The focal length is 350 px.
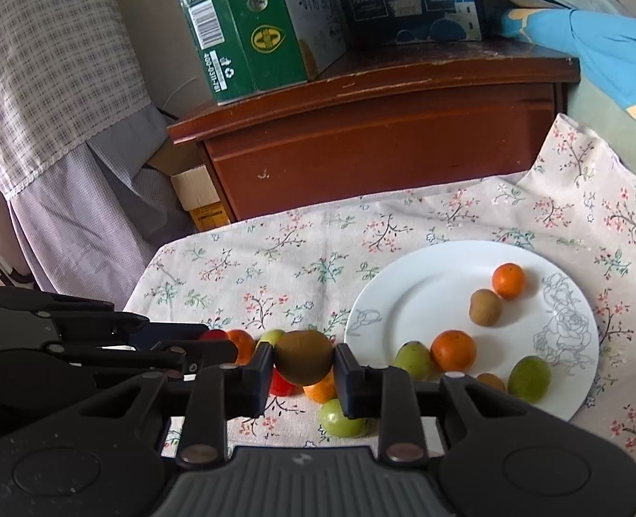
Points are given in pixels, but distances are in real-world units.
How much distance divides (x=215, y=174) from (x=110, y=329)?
0.296 m

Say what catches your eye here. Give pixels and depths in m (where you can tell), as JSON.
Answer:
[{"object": "brown kiwi", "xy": [303, 356], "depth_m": 0.134}, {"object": "small brown fruit", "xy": [491, 381]}, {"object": "white plate", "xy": [405, 300], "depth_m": 0.290}]

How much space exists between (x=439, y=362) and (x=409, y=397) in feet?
0.514

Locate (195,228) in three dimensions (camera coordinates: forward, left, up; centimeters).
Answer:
(64.9, 23.7, 5.9)

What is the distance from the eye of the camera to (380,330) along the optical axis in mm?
269

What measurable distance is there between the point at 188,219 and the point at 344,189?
34.7 centimetres

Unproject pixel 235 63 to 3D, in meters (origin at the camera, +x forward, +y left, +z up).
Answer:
(0.321, 0.084, 0.207)

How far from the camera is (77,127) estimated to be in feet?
1.484

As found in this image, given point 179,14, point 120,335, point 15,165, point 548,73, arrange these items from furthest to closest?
1. point 179,14
2. point 15,165
3. point 548,73
4. point 120,335

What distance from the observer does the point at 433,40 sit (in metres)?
0.461

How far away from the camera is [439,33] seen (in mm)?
447

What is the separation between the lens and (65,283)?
55.0 centimetres

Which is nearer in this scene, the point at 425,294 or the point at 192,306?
the point at 425,294

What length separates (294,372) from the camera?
0.134 metres

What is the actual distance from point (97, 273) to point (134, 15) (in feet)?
1.923

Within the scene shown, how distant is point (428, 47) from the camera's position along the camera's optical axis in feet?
1.340

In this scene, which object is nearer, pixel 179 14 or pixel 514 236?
pixel 514 236

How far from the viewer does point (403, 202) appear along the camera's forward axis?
40.6 cm
